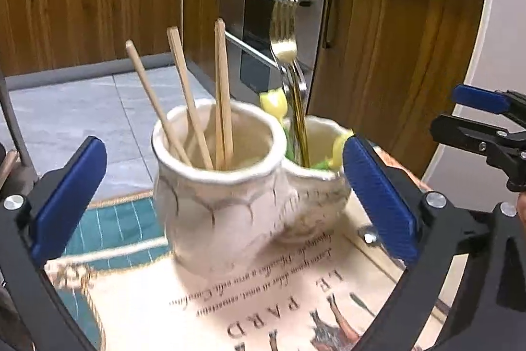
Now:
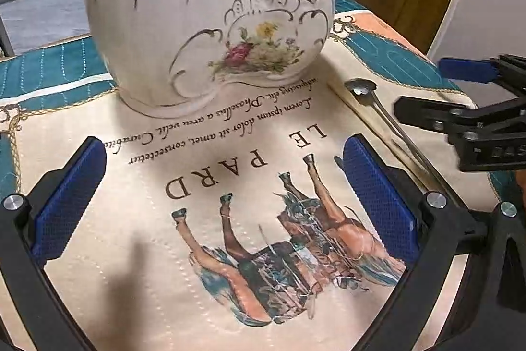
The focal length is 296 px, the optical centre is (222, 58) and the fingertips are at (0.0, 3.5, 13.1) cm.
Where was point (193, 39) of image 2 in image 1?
[252, 242]
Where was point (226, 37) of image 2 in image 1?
[273, 232]
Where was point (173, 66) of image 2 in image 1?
[236, 258]
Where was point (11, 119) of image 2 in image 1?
[81, 277]
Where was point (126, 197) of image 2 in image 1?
[199, 339]
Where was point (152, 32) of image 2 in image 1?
[224, 244]
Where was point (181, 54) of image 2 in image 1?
[243, 252]
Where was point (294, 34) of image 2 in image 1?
[322, 216]
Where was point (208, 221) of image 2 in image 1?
[261, 350]
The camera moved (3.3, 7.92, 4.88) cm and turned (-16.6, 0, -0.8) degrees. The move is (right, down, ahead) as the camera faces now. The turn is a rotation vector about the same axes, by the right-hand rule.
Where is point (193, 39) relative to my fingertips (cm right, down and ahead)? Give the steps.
Match in image 1: (252, 242)
Lens distortion: too large to triangulate
Depth ≈ 14.8 cm
Right of the camera = (x - centre x) · depth / focal length = (193 - 222) · 14.8 / 296 = -1.5 cm
Down from the camera = (y - centre y) · depth / focal length = (39 - 58) · 14.8 / 296 = -0.9 cm
From the fingertips = (right, down, depth) - fingertips = (-1.5, -0.9, 14.8) - (0.0, 3.5, 13.1) = (-1.5, -4.4, 1.7) cm
Is that point where the fingertips would close? no
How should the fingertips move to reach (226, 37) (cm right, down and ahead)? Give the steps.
Match in image 1: (273, 232)
Lens distortion: too large to triangulate
Depth ≈ 16.2 cm
Right of the camera = (x - centre x) · depth / focal length = (226 - 222) · 16.2 / 296 = 0.2 cm
Down from the camera = (y - centre y) · depth / focal length = (37 - 58) · 16.2 / 296 = -1.1 cm
From the fingertips = (right, down, depth) - fingertips = (0.2, -1.1, 16.2) - (0.0, 3.5, 13.1) = (0.2, -4.6, 3.1) cm
Is that point where the fingertips would close? no
